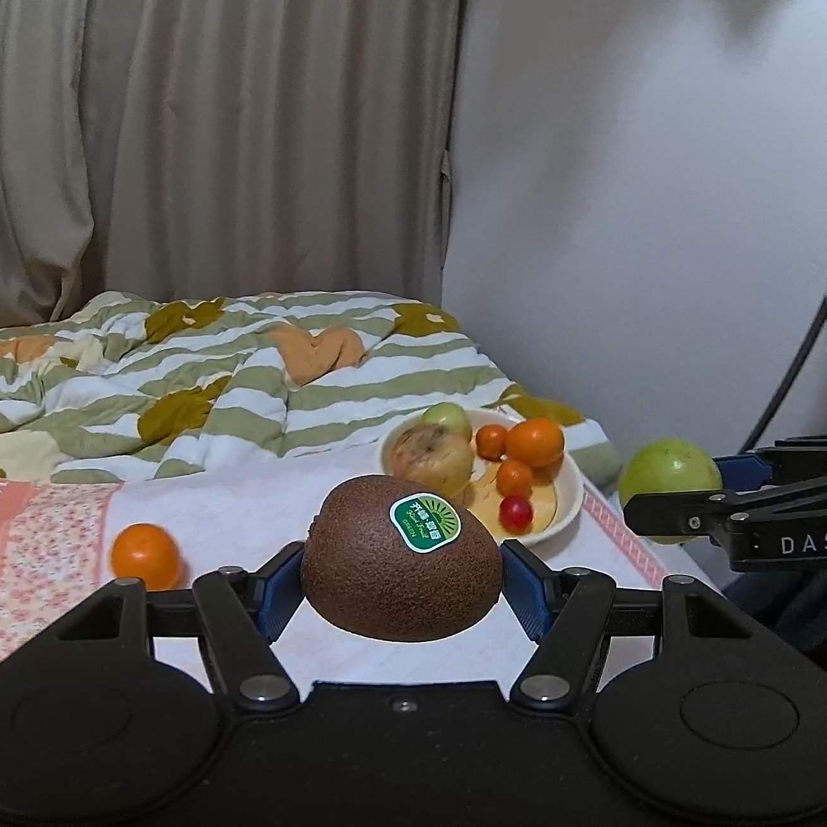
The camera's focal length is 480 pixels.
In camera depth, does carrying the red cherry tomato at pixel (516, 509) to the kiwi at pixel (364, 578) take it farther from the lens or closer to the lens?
Closer
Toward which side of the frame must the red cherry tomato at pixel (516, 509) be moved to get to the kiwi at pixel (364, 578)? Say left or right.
Left
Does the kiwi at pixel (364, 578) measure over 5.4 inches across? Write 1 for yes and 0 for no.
0
